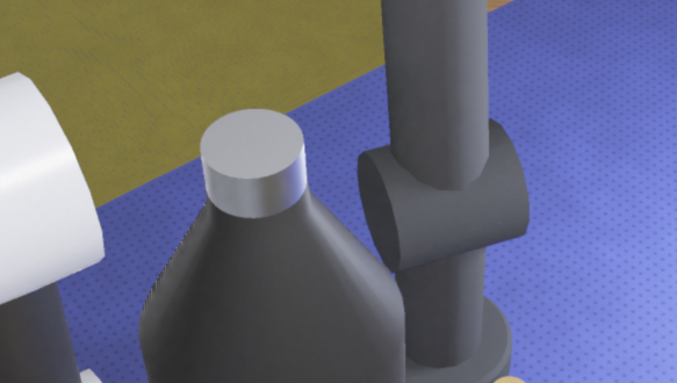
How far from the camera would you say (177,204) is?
1.25 m

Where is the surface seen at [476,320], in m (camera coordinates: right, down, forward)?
(0.106, 0.099, 1.044)

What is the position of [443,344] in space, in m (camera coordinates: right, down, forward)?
(0.080, 0.117, 1.041)

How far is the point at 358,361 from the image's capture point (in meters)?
0.43

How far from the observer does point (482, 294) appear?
103.2 centimetres

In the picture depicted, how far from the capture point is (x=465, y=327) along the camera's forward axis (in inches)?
40.77

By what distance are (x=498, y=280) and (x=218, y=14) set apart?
1.48m

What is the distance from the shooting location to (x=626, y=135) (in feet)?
4.25

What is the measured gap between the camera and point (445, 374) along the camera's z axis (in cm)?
105.7

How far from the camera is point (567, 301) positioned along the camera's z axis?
115.1 cm

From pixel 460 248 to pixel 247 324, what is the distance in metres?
0.56

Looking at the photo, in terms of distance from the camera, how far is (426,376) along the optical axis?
1.06 metres

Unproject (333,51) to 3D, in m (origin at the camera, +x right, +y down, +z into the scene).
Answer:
(-0.008, -0.251, 2.458)

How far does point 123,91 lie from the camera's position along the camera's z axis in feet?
7.88

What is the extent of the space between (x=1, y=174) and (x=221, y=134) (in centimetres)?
29.6

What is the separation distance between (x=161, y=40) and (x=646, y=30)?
4.164 ft
